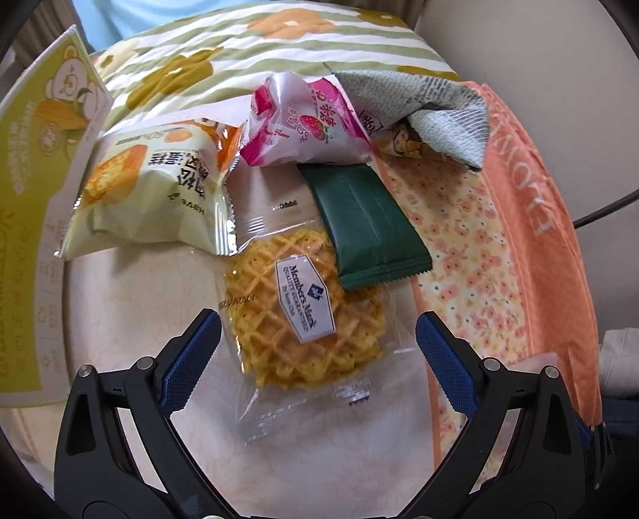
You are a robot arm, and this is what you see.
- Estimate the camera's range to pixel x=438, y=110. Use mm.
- 124 mm from the camera.
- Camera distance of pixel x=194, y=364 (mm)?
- 79 mm or so.
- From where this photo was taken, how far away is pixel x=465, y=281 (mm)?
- About 172 mm from the camera.
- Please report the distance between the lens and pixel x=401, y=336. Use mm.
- The depth is 151 mm.
